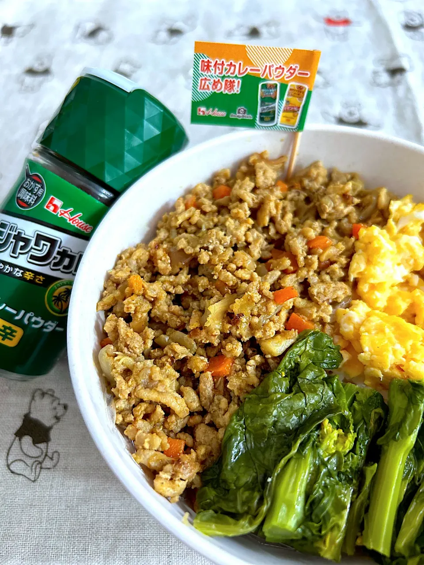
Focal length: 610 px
**Question:** what depth is the green bottle cap at
Answer in inches. Leave out the unit.
**Answer:** 7.9

**Question:** Ignore everything else; how wide is the boiled nanohana stem at [288, 499], in inches? Leave out the unit.
**Answer:** 0.4

**Question:** Range to the wooden toothpick, in inches? Leave out the unit.
**Answer:** 8.8

**Question:** Tell me how far into the scene the paper flag topper sits, measured from the camera. Answer in inches. Leave out the unit.
**Answer:** 8.1

**Question:** Could a parallel gripper set to 0.88 inches close around the green bottle cap? True or false?
**Answer:** false

